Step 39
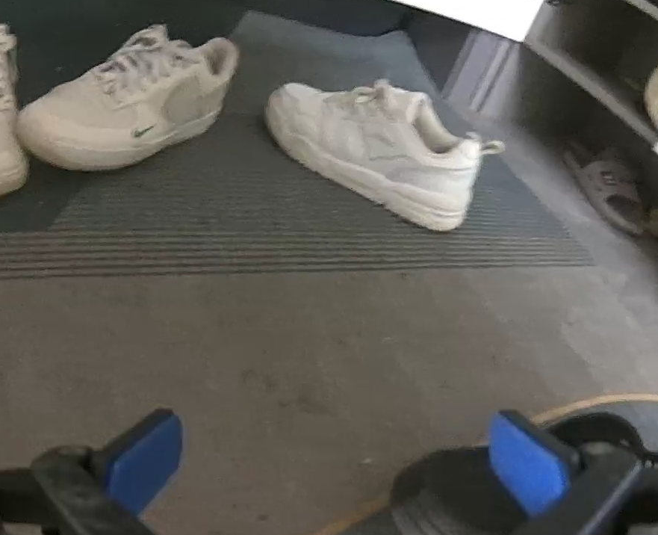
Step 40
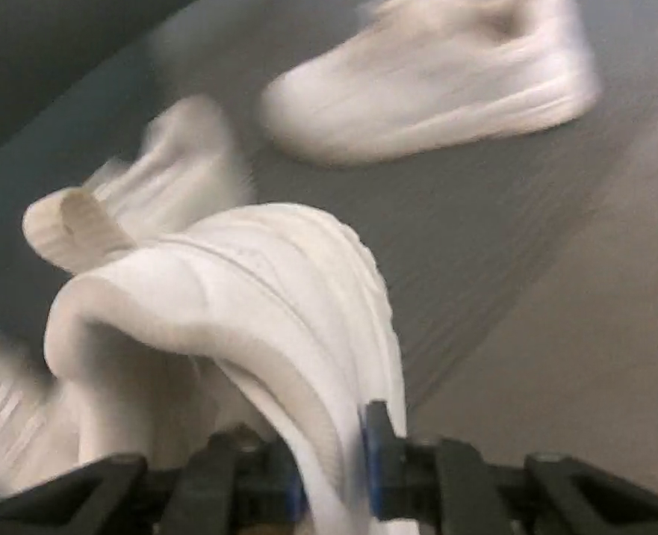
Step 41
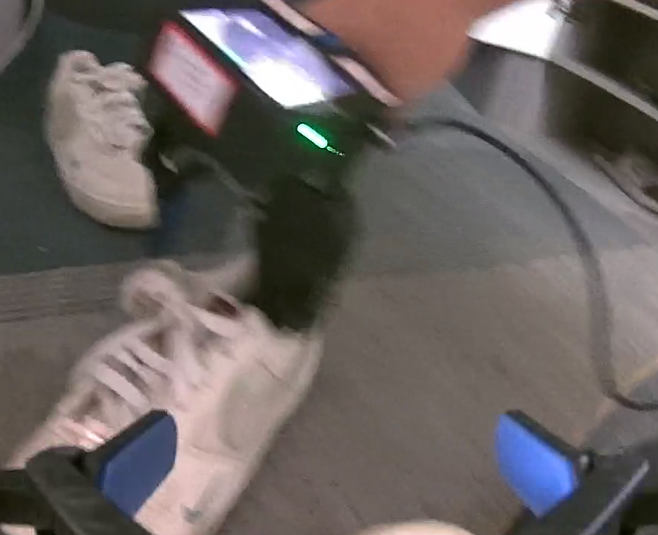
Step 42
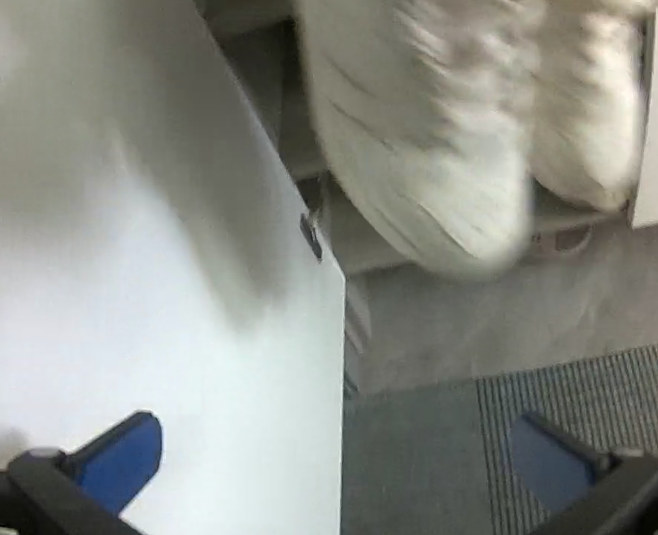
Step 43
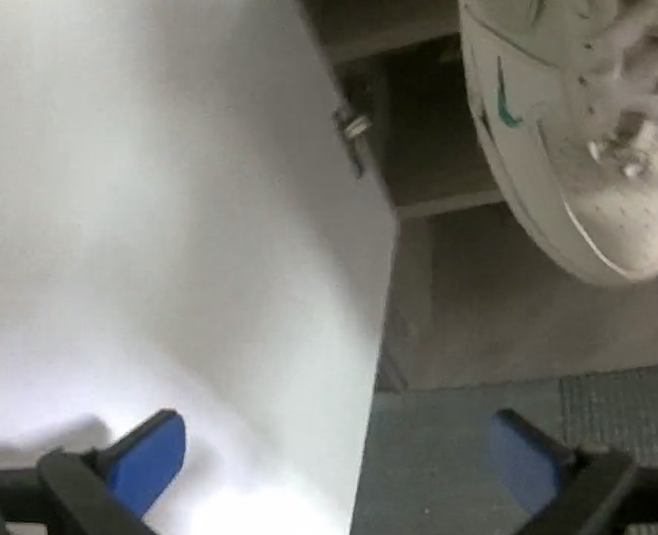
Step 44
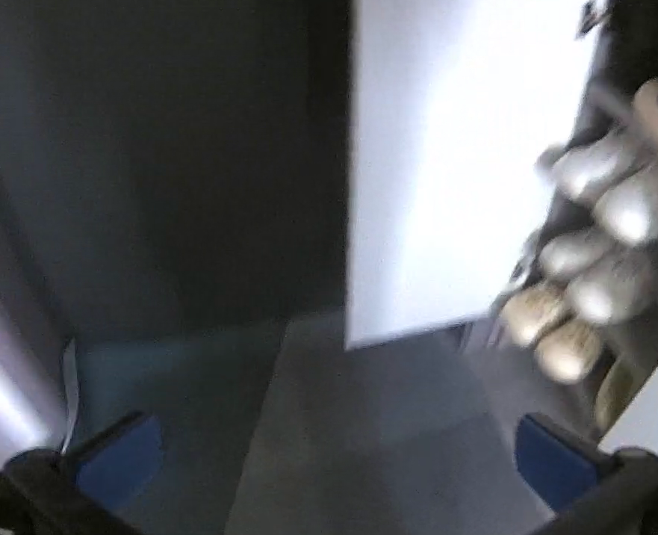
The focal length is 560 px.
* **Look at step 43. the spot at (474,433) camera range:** 56.6 centimeters
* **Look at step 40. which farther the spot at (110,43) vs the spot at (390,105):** the spot at (110,43)
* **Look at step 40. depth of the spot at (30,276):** 54.5 centimeters
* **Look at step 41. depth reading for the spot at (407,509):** 32.5 centimeters
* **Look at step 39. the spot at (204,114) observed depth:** 61.1 centimeters
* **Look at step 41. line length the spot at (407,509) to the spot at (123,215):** 34.7 centimeters
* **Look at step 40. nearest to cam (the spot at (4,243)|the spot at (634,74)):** the spot at (634,74)
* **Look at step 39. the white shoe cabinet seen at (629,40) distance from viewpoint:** 102.7 centimeters
